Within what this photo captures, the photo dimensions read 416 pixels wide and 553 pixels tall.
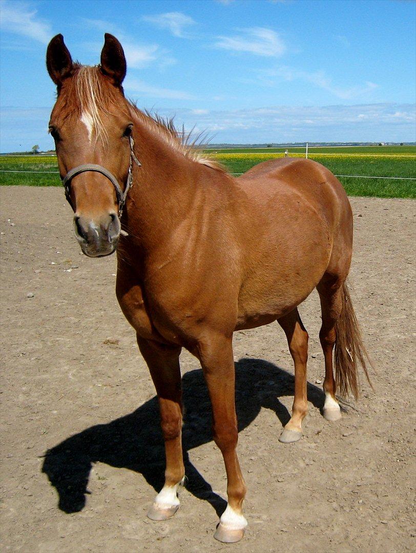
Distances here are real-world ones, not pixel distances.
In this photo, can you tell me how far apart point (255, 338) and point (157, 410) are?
5.34 ft

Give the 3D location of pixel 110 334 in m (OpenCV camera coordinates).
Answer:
(-1.06, 0.63, 5.55)

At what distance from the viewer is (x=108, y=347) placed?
5250 mm

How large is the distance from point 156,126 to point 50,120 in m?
0.66

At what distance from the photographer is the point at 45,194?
1658 centimetres

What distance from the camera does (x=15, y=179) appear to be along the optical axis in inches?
842

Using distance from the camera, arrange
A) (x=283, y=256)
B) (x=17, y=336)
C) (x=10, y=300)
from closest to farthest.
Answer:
(x=283, y=256) → (x=17, y=336) → (x=10, y=300)

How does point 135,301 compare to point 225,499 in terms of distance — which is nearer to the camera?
point 135,301

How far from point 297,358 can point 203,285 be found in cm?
178

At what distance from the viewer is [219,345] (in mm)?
2670

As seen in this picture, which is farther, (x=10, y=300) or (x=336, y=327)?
(x=10, y=300)

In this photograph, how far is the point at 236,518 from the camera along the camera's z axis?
2.86m

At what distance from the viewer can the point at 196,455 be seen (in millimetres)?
3627

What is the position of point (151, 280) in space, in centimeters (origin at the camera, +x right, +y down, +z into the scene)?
(-28, 2, 255)

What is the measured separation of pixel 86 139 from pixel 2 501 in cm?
234

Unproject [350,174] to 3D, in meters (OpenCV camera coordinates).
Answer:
(6.09, -4.35, 21.94)

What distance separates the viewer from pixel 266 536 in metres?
2.82

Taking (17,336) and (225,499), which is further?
(17,336)

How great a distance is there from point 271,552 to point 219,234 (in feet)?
5.56

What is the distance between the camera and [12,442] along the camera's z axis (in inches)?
148

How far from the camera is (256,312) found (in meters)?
3.06

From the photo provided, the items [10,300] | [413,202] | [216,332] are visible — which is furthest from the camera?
[413,202]

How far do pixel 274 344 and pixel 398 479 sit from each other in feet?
7.25
